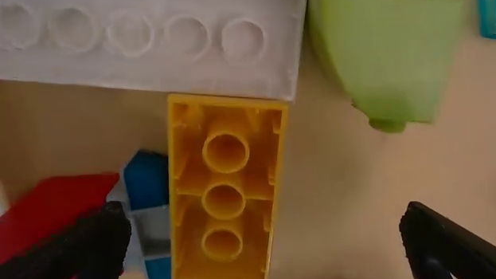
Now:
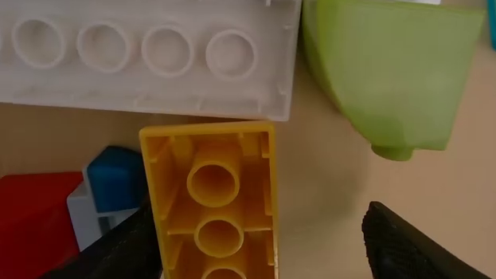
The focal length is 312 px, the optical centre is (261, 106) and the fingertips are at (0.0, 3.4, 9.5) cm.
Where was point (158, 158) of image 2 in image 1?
[181, 123]
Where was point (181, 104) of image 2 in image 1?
[198, 85]
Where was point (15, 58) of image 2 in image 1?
[50, 43]
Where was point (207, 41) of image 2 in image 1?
[222, 28]
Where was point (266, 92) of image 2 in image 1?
[275, 74]
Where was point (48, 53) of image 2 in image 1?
[80, 39]
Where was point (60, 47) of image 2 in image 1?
[92, 33]
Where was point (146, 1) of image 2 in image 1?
out of view
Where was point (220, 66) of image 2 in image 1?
[234, 51]
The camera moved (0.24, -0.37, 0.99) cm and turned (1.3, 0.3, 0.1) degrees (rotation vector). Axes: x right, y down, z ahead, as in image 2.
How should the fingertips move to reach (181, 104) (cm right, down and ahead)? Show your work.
In image 1: (198, 85)
Lens distortion: small, but the parallax is too slight for a reliable depth
Depth ≈ 8.4 cm
Right of the camera = (x - centre x) · depth / focal length = (181 - 261) · 8.4 / 312 = -2.2 cm
Down from the camera = (y - centre y) · depth / focal length = (104 - 106) · 8.4 / 312 = -0.1 cm
From the fingertips = (right, down, depth) - fingertips = (-2.2, -0.1, 8.4) - (0.0, 3.4, 9.5) = (-2.2, -3.5, -1.1) cm
Between the fingers? no
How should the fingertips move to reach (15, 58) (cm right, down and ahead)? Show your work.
In image 1: (50, 43)
Lens distortion: small
Without the rotation = (50, 43) rotated by (-1.3, -0.3, -0.1) degrees = (48, 50)
Parallax in x = 48 - 15 = 33 px
Pixels from centre = 48 - 261 = -213 px
Depth = (focal length · move right - pixels from centre · move ahead) / parallax = (312 · 0.24 - (-213) · 0.99) / 33 = (74.88 - (-210.87)) / 33 = 285.75 / 33 = 8.7 cm
Right of the camera = (x - centre x) · depth / focal length = (15 - 261) · 8.7 / 312 = -6.9 cm
Down from the camera = (y - centre y) · depth / focal length = (58 - 106) · 8.7 / 312 = -1.3 cm
From the fingertips = (right, down, depth) - fingertips = (-6.9, -1.3, 8.7) - (0.0, 3.4, 9.5) = (-6.9, -4.7, -0.8) cm
Between the fingers? no
